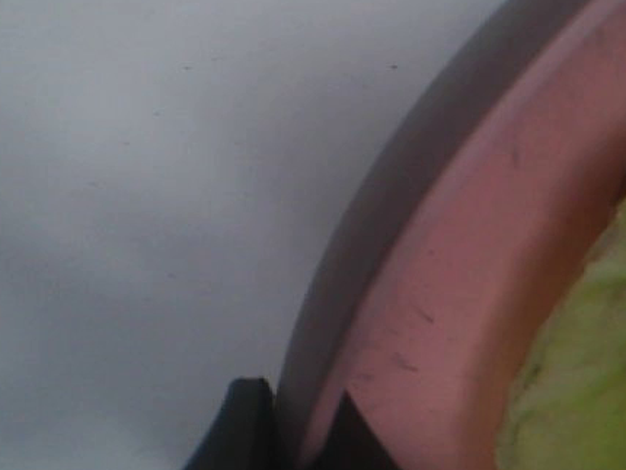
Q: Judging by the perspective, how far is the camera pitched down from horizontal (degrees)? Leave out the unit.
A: 61
